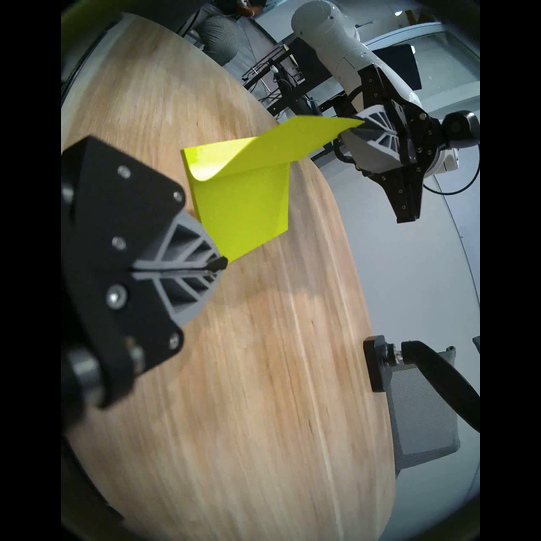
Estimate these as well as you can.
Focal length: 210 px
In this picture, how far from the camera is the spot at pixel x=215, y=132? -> 19.0 centimetres
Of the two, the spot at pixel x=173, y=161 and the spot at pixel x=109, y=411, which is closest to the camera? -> The spot at pixel x=109, y=411
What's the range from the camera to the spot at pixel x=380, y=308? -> 152.7 centimetres
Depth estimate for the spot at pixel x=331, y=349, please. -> 25.6 centimetres
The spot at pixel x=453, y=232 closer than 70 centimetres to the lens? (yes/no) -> No
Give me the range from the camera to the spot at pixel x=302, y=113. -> 119.4 centimetres
